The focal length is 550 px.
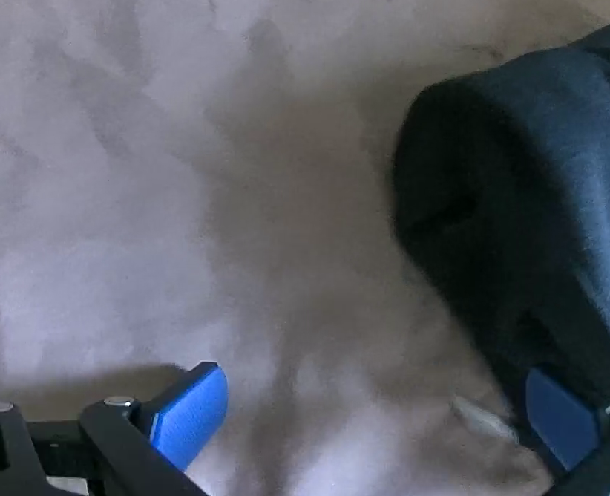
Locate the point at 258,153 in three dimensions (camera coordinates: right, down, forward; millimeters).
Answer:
(-18, -35, 205)

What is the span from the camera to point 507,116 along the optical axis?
0.534ft

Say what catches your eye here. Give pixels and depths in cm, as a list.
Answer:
- pinkish-brown bedsheet (67, 79): 19.0 cm

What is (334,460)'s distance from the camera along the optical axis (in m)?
0.18

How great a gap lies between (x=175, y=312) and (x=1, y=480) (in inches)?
4.26

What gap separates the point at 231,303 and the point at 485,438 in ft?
0.37

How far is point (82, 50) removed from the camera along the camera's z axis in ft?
0.64

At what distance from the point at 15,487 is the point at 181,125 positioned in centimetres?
15.1

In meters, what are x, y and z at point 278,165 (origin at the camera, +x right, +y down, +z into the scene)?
(-0.010, -0.031, 0.207)

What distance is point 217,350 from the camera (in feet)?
0.59

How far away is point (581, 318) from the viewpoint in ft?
0.49

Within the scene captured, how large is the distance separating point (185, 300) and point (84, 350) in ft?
0.12

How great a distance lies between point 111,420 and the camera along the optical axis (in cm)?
9.6

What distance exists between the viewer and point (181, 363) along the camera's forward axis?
0.17m

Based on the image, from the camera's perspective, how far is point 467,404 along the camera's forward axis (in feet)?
0.66
